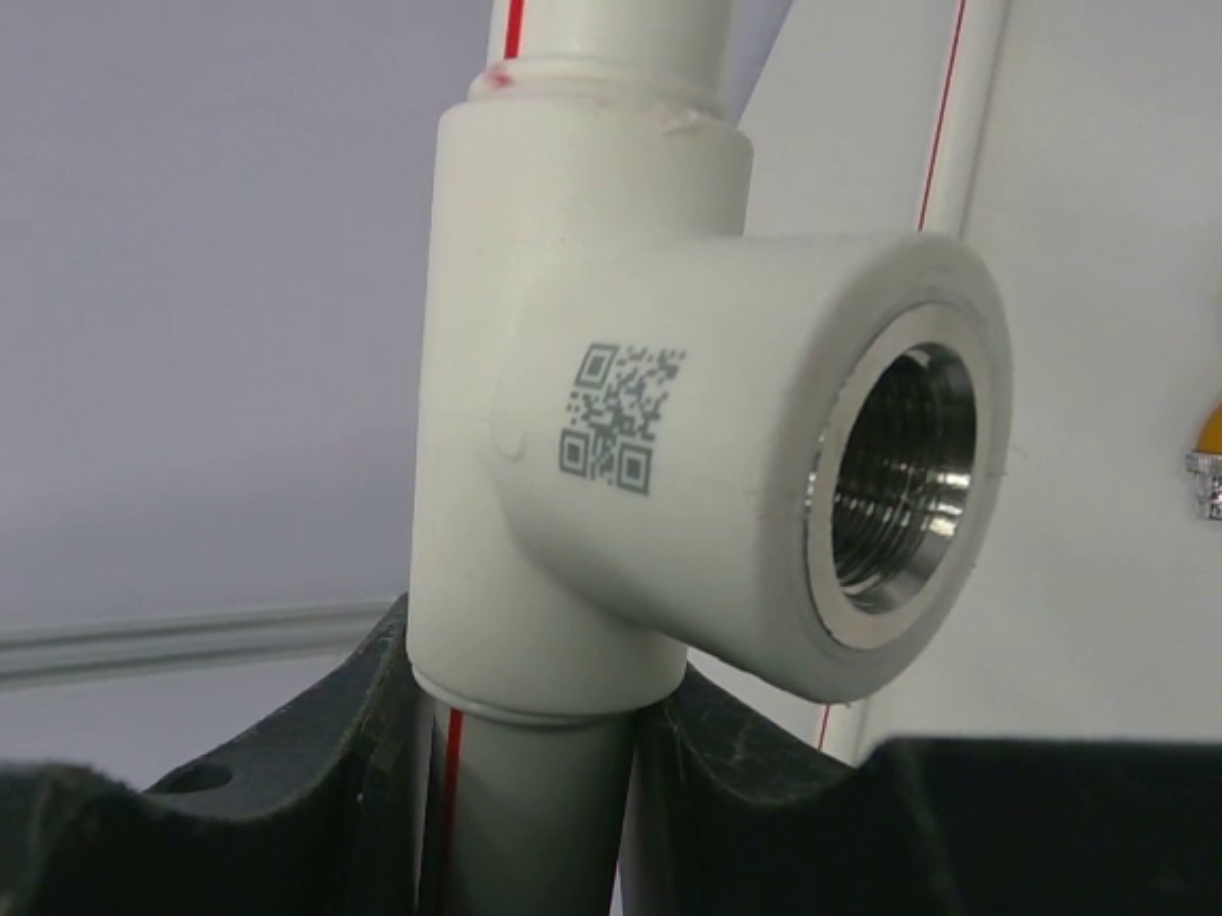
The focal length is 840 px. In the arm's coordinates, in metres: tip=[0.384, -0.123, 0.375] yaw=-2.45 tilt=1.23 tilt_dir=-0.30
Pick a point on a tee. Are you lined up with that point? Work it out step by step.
Tee: pixel (583, 317)
Where the gripper would land if lowered vertically: right of the image
Error right in the image ≈ 0.061 m, ignoring height (the point only appears left of the landing spot because of the viewpoint)
Error up in the image ≈ 0.036 m
Image right, in the arm's axes = (cos(yaw), sin(yaw)) = (cos(-2.45), sin(-2.45)) = (-0.770, -0.638)
Image up, in the arm's axes = (-sin(yaw), cos(yaw)) = (0.638, -0.770)
Move = error right * image right + error up * image up = 0.061 * (-0.770, -0.638) + 0.036 * (0.638, -0.770) = (-0.024, -0.067) m
Goal = tip + move = (0.384, -0.123) + (-0.024, -0.067) = (0.360, -0.190) m
Length of the move = sqrt((-0.024)^2 + (-0.067)^2) = 0.071 m
Lined up (within 0.02 m)? 0.071 >= 0.02, so no
